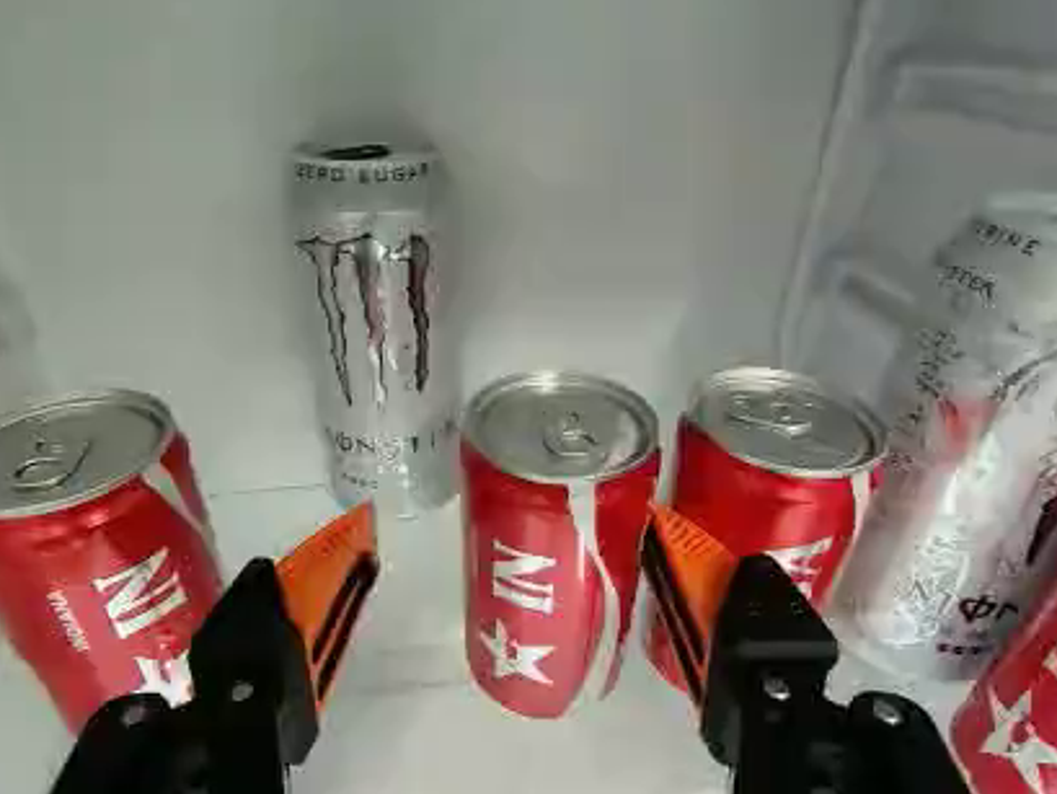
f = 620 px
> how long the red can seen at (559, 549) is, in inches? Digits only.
4.3
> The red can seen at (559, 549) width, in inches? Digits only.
2.0
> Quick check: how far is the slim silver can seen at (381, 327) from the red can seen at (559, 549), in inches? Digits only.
4.5
